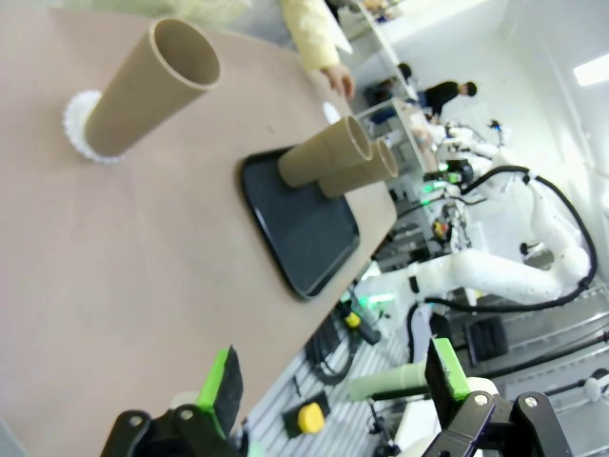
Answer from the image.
how wide the cup located at (339, 147) is?
(A) 114 millimetres
(B) 71 millimetres
(B) 71 millimetres
From where the camera stands, is the black tray or the cup located at (339, 147) closer?
(A) the black tray
(B) the cup
(B) the cup
What is the real-world size of the cup located at (339, 147) at its longest?
(A) 169 millimetres
(B) 81 millimetres
(C) 19 millimetres
(D) 39 millimetres
(A) 169 millimetres
